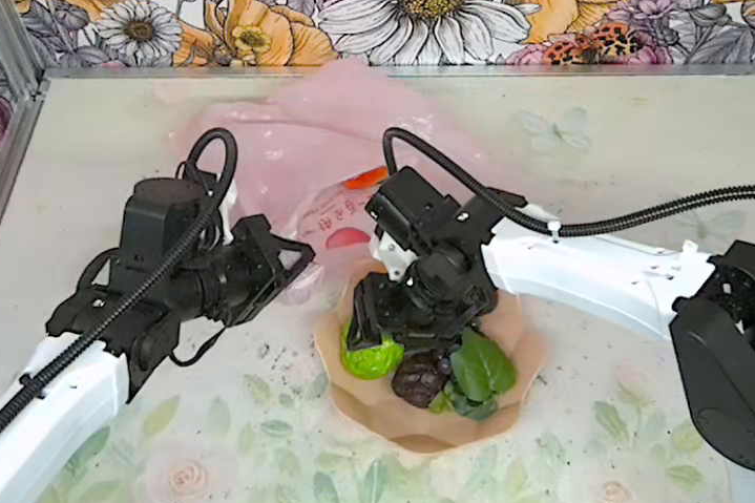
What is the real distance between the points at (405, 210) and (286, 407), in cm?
31.1
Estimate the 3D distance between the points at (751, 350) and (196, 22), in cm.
93.4
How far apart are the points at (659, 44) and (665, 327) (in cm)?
82.3
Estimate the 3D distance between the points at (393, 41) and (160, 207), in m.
0.691
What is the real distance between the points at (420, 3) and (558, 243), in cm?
64.8
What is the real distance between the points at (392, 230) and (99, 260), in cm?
26.8
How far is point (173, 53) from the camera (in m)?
1.269
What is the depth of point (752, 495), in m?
0.586
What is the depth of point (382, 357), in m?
0.863
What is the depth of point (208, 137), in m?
0.730
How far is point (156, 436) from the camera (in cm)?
88.3
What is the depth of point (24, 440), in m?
0.492
